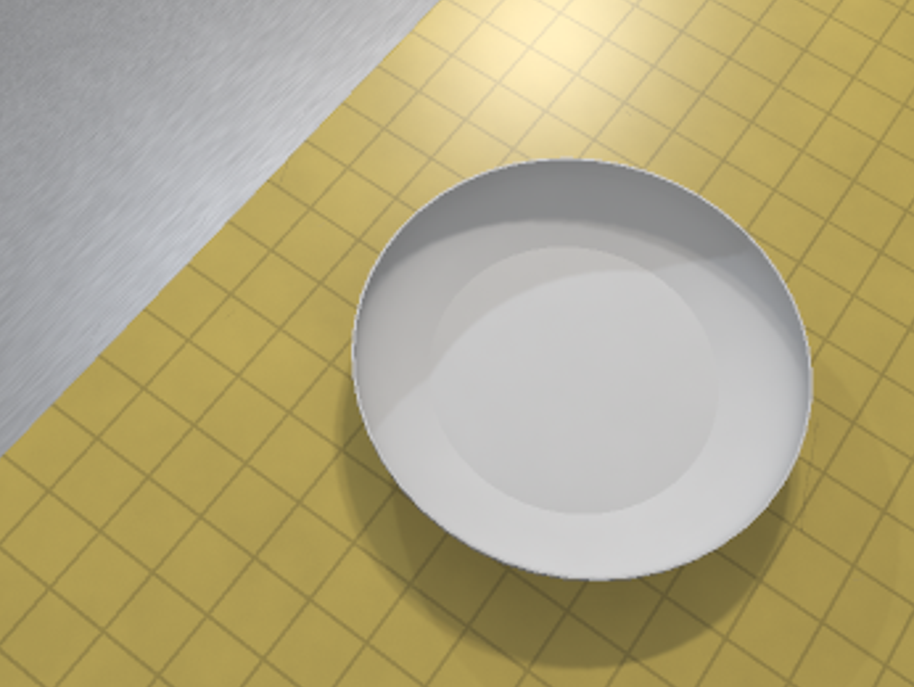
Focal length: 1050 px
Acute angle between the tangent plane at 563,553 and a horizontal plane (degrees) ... 28°
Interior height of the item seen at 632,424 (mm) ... 30 mm
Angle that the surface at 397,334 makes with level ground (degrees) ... 23°
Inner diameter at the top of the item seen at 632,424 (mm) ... 231 mm
